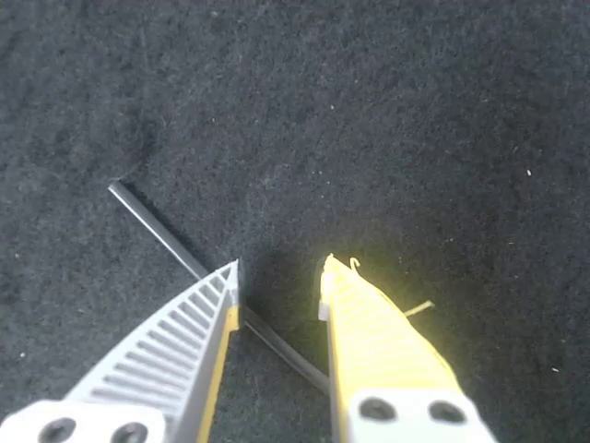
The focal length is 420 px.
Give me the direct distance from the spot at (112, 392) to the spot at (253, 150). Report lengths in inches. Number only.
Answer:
3.1
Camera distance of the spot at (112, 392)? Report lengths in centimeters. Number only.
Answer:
8.0
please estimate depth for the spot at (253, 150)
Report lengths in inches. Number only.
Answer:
5.2
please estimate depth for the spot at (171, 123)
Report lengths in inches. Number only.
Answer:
5.1
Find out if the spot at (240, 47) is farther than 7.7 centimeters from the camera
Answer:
yes
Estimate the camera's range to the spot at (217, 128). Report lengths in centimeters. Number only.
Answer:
13.1
